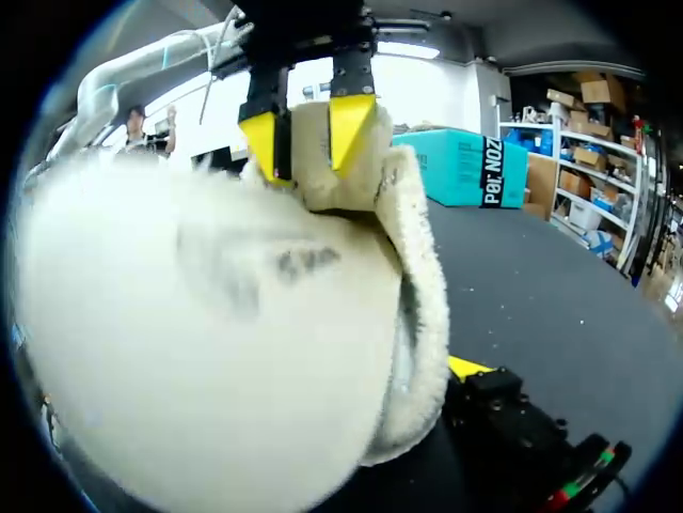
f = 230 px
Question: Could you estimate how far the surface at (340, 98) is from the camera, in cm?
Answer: 7.7 centimeters

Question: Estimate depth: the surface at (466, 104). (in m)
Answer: 2.655 meters

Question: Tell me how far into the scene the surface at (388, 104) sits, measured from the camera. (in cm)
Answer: 264.9 centimeters

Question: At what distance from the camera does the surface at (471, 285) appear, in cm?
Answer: 17.1 centimeters

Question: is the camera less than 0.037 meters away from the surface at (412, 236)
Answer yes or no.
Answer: no

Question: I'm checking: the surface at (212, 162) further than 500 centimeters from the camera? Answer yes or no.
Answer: no

